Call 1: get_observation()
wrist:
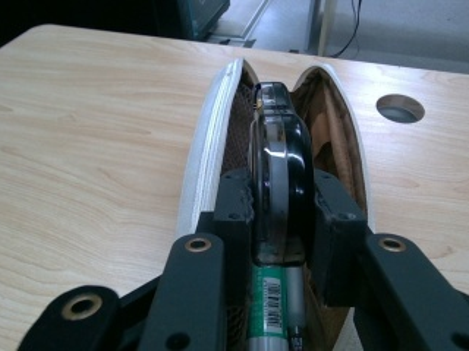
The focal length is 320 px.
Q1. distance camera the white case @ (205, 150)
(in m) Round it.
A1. 0.16

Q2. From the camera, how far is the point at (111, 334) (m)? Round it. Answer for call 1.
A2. 0.06

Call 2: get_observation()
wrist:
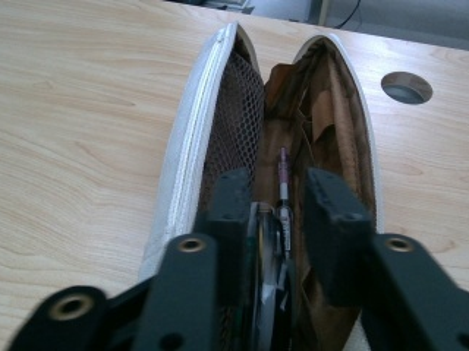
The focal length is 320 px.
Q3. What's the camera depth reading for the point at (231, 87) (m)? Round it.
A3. 0.20

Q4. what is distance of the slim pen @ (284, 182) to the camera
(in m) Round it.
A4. 0.23

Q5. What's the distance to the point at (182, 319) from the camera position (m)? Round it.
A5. 0.05

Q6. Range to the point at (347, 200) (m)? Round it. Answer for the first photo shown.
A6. 0.08

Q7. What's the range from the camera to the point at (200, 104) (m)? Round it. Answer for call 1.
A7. 0.36

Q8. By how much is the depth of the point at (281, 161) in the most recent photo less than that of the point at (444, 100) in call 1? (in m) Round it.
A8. 0.09

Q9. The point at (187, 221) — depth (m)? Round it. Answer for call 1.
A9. 0.13

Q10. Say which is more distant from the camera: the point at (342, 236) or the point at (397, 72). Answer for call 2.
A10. point at (397, 72)

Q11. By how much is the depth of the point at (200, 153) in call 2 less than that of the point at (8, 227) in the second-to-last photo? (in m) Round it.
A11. 0.15

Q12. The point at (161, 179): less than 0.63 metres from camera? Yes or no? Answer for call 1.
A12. yes

